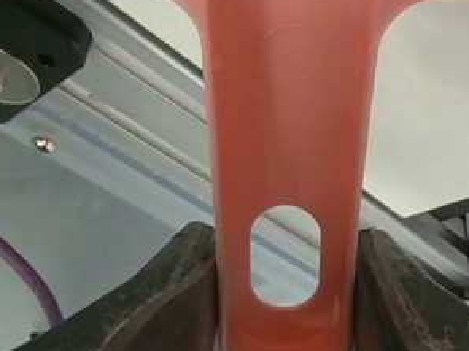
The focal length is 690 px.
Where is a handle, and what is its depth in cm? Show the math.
Location: (290, 29)
Edges: (213, 171), (361, 171)
Span in the image = 361 - 213 = 148 px
Physical span ~ 2.4 cm
Depth = focal length * physical span / span in the image = 690 * 2.4 / 148 = 11.2 cm
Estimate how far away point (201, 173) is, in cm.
28.0
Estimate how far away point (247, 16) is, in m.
0.10
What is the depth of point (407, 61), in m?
0.21
